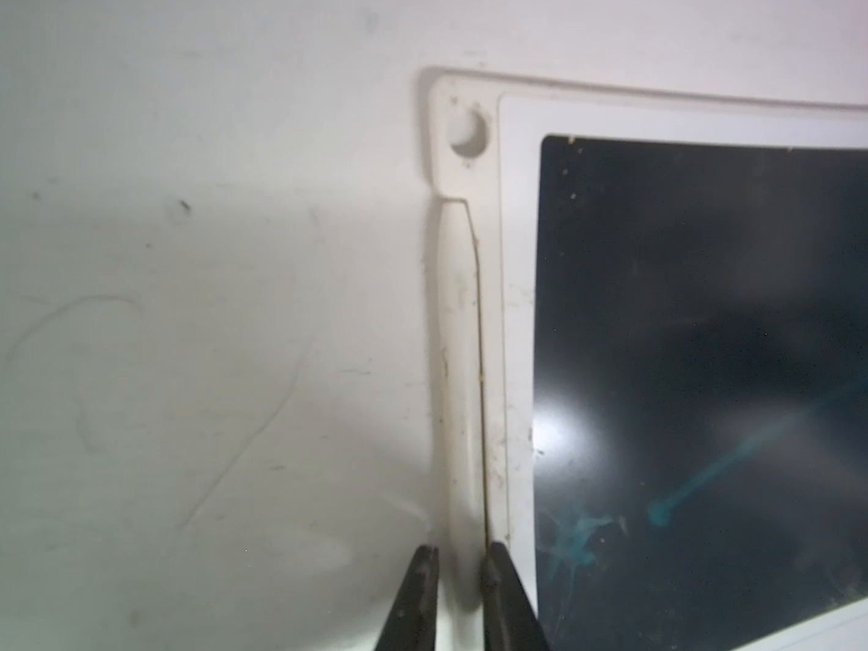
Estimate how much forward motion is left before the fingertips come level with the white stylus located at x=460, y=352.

14 mm.

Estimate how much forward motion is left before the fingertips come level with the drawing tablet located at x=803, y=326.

38 mm.

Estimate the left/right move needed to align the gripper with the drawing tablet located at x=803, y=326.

93 mm right.

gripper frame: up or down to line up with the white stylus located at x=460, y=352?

Up.

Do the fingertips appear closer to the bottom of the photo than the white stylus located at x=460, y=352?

Yes.

